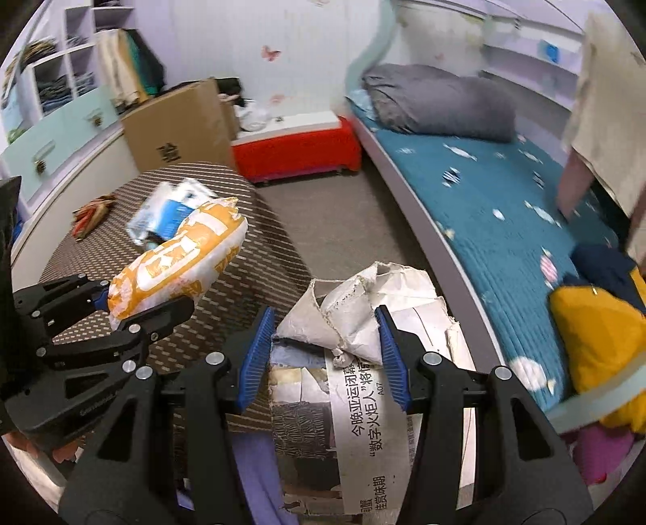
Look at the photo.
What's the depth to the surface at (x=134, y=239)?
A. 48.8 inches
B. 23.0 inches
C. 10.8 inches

C. 10.8 inches

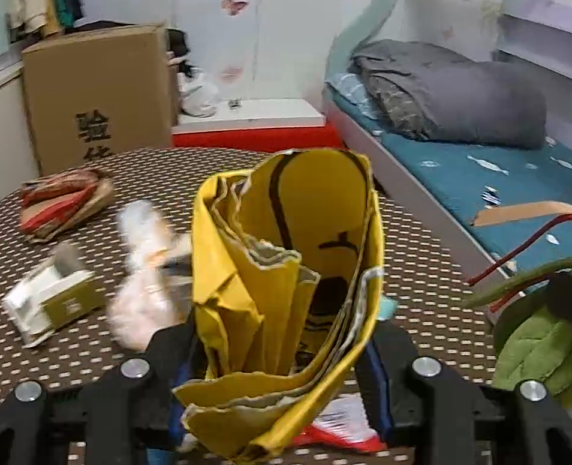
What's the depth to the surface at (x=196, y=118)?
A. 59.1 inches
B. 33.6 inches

A. 59.1 inches

